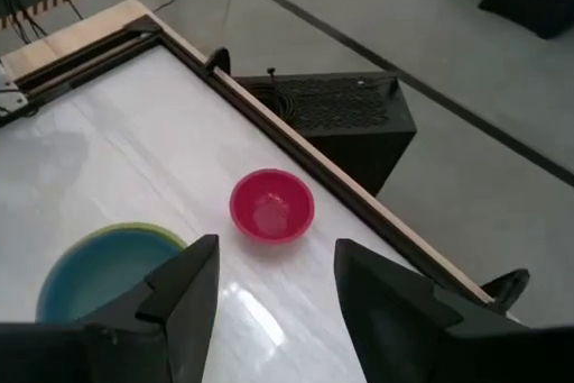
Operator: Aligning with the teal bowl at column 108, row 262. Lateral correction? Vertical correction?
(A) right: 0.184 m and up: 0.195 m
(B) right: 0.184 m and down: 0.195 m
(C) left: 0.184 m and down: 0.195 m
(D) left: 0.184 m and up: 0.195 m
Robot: C
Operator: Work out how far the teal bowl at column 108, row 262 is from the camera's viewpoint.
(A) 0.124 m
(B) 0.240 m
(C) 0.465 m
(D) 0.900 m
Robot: C
